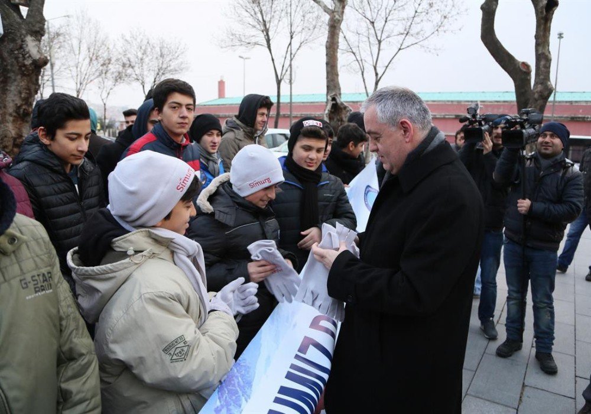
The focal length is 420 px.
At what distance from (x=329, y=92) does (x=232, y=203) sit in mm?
9499

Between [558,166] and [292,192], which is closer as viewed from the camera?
[292,192]

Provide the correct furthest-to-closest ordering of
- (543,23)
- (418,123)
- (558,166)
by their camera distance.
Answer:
1. (543,23)
2. (558,166)
3. (418,123)

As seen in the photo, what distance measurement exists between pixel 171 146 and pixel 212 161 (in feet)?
3.10

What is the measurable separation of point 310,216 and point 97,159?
2.20m

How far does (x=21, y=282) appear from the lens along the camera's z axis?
119cm

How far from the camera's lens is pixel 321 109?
34.2 meters

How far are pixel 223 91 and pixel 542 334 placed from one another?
52912 mm

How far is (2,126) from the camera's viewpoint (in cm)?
632

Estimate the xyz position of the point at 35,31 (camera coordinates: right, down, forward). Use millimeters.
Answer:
(-3692, -2485, 5980)

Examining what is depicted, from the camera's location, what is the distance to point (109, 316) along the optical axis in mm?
1356

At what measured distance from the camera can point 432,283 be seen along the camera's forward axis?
61.8 inches

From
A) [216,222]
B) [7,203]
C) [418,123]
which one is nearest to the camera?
[7,203]

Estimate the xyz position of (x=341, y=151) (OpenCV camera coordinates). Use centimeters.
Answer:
(53, -65, 489)

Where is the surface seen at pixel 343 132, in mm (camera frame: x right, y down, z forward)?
(549, -846, 4809)

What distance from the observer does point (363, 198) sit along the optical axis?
13.2 ft

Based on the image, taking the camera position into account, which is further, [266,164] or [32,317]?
[266,164]

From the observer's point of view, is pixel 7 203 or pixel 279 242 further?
pixel 279 242

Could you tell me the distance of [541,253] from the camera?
369 centimetres

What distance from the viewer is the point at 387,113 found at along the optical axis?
172 cm

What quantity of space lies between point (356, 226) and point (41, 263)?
2.40 m

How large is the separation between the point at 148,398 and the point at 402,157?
1.32 m

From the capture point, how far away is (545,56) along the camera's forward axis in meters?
9.29
